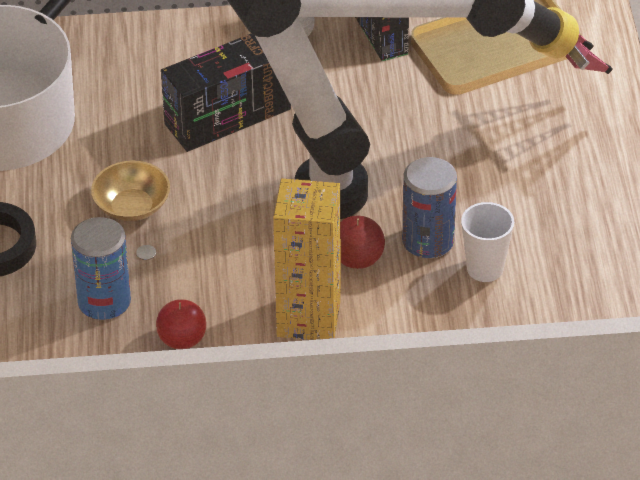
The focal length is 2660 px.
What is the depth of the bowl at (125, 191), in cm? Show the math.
Actual size ~ 10.0 cm
Edge pixels: (91, 191), (169, 191)
Size in pixels = 169 - 91 = 78 px
Distance = focal length * actual size / size in pixels = 2660 * 10.0 / 78 = 341.0 cm
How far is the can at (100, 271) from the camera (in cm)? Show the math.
Actual size ~ 13.2 cm
Edge pixels: (96, 217), (105, 319)
Size in pixels = sqrt((105 - 96)**2 + (319 - 217)**2) = 102 px
Distance = focal length * actual size / size in pixels = 2660 * 13.2 / 102 = 344.2 cm
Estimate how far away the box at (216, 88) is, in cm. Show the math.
Actual size ~ 11.5 cm
Edge pixels: (202, 53), (234, 131)
Size in pixels = sqrt((234 - 202)**2 + (131 - 53)**2) = 84 px
Distance = focal length * actual size / size in pixels = 2660 * 11.5 / 84 = 364.2 cm
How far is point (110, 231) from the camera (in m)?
3.219
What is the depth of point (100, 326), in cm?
327.6
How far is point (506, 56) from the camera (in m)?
3.606
